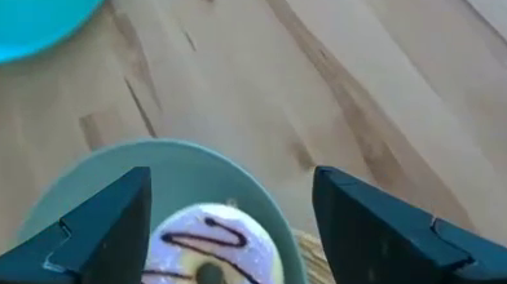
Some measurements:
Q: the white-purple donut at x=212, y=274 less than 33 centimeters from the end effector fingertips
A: Yes.
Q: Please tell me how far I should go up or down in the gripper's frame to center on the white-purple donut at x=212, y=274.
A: Down by 10.3 centimeters.
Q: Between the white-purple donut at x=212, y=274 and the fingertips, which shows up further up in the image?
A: The fingertips.
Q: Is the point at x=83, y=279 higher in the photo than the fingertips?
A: No.
